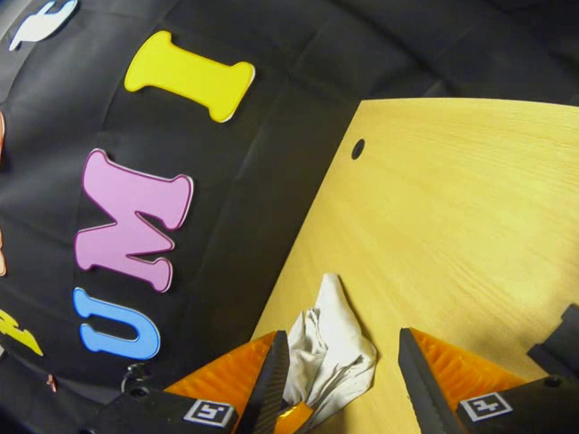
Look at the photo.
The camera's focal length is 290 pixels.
(1) camera to the point at (540, 262) distance pls
Tell me briefly.
Solution: Around 162 millimeters.
(2) Along the viewing direction, how far away is the point at (237, 272)? Tell me briefly.
Solution: Its depth is about 761 millimeters.
(3) Which is nearer in depth, the point at (178, 347) or the point at (482, 104)? Tell me briefly.
Solution: The nearer one is the point at (482, 104).
(4) What is the distance between the camera and the point at (175, 217)? Tell me briefly.
Solution: Estimated at 662 millimeters.
(5) Compare the depth of the point at (427, 133) and the point at (500, 221). Which is farther? Tell me briefly.
Solution: Farther: the point at (427, 133)
